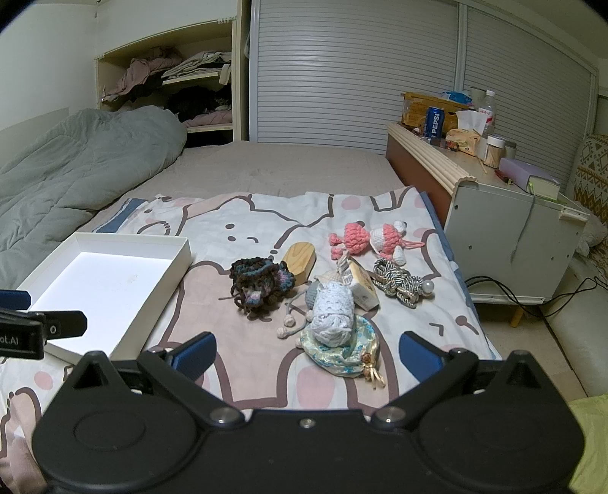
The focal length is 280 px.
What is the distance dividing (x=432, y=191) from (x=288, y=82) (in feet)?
2.805

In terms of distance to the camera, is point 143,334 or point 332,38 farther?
point 332,38

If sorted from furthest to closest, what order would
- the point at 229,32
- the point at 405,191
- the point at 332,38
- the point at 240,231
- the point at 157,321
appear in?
the point at 229,32 > the point at 332,38 > the point at 405,191 > the point at 240,231 > the point at 157,321

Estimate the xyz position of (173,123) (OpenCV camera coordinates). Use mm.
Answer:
(-591, -604, 1007)

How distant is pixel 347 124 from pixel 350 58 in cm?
30.1

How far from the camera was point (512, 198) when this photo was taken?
42.8 centimetres

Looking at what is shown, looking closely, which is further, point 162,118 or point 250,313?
point 162,118

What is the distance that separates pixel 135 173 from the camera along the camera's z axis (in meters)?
0.806

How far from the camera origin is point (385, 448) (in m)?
0.045

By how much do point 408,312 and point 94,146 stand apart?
1.156 meters

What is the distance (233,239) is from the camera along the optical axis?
20.88 inches

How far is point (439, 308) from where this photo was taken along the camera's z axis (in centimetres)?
36.9

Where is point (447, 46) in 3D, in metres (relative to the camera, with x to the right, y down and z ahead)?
(0.589, -0.935, 0.837)

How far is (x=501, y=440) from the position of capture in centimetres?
3.9

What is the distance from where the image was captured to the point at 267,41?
0.925 meters

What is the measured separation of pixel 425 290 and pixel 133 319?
1.281 feet

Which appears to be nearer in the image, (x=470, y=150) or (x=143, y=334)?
(x=143, y=334)

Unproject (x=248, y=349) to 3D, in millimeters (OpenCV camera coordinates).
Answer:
(-75, 103, 325)

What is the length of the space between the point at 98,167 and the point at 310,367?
3.036 ft

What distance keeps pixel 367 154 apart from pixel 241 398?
103.4 centimetres

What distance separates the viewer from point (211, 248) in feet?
1.657

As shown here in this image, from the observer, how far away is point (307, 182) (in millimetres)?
795

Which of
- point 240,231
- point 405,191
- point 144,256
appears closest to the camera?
point 144,256
